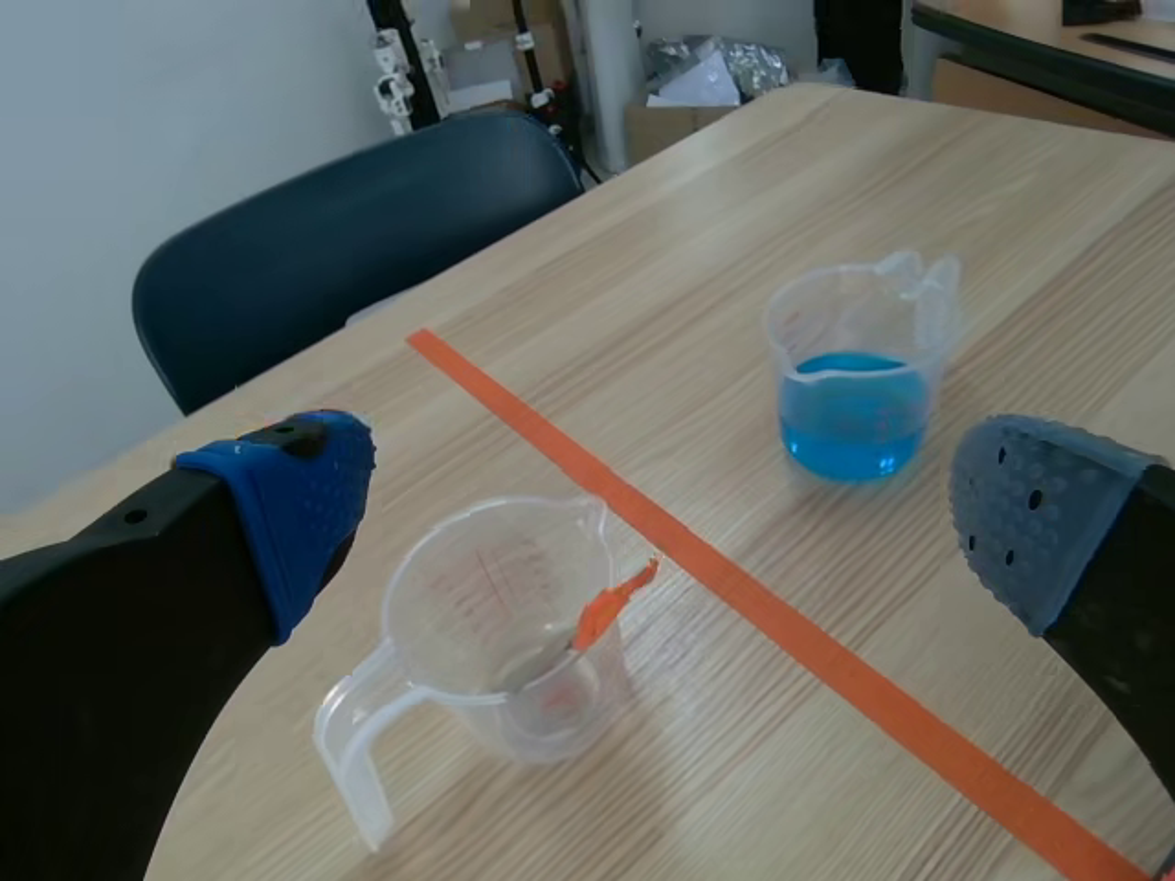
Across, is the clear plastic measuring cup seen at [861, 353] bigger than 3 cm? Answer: yes
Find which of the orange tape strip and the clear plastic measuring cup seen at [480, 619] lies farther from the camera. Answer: the clear plastic measuring cup
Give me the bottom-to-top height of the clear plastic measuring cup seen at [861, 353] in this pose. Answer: 9 cm
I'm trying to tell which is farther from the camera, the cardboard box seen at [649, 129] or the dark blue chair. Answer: the cardboard box
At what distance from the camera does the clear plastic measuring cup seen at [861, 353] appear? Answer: 41 cm
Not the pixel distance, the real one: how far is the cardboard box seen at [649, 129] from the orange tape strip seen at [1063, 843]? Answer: 219 cm
